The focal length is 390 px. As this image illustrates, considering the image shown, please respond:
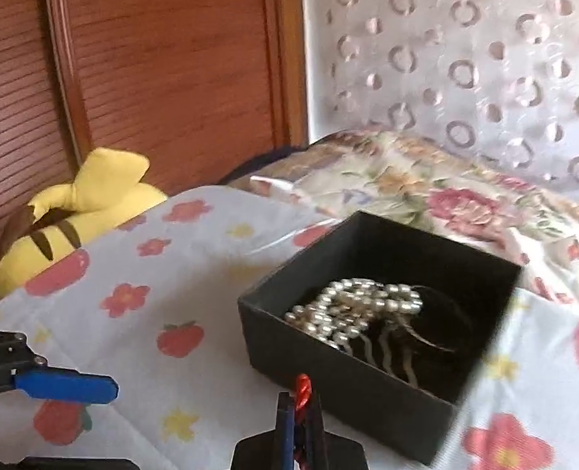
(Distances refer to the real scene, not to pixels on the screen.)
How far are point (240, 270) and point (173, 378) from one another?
0.394ft

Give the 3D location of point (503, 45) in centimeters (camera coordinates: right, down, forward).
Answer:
(97.1, -94.0, 150.1)

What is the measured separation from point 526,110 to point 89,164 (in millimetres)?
1809

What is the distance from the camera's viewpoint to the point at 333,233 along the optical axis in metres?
0.267

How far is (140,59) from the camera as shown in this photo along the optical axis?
0.845 m

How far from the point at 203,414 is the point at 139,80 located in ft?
2.879

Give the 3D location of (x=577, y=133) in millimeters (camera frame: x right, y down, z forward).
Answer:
(1322, -550, 1448)

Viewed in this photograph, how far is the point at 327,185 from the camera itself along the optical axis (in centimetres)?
104.2

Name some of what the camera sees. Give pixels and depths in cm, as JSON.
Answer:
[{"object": "yellow plush toy", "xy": [77, 223], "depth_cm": 64.8}]

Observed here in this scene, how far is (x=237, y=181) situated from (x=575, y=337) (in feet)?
2.974

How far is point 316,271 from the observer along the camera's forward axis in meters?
0.261

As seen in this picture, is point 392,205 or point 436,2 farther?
point 436,2

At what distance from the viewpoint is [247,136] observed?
1.232 metres

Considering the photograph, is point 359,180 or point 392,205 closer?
point 392,205

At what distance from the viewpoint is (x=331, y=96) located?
220.6 cm

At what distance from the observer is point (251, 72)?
3.826 feet

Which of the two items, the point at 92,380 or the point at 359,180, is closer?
the point at 92,380

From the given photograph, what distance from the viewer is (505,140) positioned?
5.599ft
